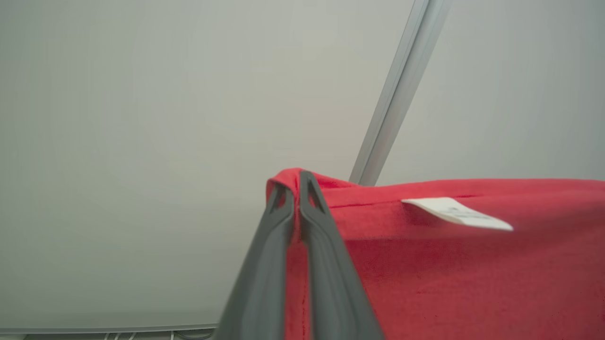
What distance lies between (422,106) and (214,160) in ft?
1.408

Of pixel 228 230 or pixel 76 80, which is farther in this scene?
pixel 228 230

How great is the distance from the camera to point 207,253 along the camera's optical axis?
49.4 centimetres

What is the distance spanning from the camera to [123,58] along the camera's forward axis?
13.29 inches

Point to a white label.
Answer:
(456, 214)

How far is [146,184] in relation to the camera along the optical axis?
16.32 inches

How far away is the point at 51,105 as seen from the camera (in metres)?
0.338

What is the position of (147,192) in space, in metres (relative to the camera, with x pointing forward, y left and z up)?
(0.420, 0.284, -0.055)

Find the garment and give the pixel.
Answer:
[449,273]

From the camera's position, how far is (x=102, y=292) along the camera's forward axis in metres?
0.478

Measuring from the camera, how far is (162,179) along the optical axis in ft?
1.368

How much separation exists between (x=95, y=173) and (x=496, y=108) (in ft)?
2.704

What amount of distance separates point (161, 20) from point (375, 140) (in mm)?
423

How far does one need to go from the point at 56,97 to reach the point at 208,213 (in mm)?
305

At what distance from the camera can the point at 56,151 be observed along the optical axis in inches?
14.31

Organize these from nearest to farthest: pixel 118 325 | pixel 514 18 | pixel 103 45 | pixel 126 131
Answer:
pixel 103 45, pixel 126 131, pixel 514 18, pixel 118 325

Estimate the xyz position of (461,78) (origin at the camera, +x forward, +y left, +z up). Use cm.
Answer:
(46.9, -33.1, 17.5)

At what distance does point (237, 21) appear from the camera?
354mm

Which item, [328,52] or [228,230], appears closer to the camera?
[328,52]
